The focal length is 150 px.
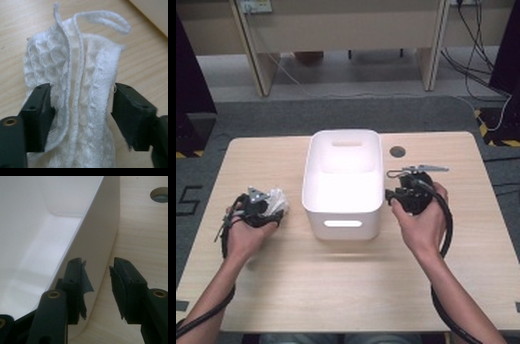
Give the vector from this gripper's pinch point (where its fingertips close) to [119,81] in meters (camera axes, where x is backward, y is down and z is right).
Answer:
(-0.031, -0.010, 0.033)

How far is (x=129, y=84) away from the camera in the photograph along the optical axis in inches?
5.65

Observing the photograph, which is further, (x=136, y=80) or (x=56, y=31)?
(x=136, y=80)

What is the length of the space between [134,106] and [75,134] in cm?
3.5

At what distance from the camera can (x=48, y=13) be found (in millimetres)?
196

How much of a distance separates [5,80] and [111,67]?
11.0 centimetres

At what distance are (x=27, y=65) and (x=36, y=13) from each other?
116 millimetres

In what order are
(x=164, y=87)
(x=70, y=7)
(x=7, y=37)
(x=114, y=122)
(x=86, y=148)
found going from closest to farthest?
1. (x=86, y=148)
2. (x=114, y=122)
3. (x=164, y=87)
4. (x=7, y=37)
5. (x=70, y=7)

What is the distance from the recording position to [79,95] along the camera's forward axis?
0.090 metres

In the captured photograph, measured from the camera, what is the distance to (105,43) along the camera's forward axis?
9.1 cm

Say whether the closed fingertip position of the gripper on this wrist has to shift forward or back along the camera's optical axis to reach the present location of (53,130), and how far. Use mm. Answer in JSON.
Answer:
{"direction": "back", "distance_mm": 21}

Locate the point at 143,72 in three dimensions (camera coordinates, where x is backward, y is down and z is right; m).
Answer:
(-0.150, -0.011, 0.056)

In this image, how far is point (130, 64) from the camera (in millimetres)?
154

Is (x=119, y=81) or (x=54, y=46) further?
(x=119, y=81)

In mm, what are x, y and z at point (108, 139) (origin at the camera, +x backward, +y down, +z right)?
(-90, 32, 14)

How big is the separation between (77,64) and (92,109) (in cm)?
2.8

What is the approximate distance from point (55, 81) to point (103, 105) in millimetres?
34

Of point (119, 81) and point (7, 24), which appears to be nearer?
point (119, 81)

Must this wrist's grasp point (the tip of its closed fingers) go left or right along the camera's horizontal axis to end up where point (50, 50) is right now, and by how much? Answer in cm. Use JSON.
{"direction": "left", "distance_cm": 2.0}

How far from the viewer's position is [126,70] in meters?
0.151

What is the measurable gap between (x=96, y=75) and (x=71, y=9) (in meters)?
0.146

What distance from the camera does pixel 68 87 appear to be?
0.299 ft

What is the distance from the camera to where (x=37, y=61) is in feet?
0.341

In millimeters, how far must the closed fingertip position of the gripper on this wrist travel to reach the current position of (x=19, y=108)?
62

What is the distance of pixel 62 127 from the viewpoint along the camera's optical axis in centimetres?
8.9

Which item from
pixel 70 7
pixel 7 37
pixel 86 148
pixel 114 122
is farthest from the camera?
pixel 70 7

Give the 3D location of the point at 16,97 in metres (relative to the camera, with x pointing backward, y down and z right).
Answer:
(-0.137, 0.013, -0.063)
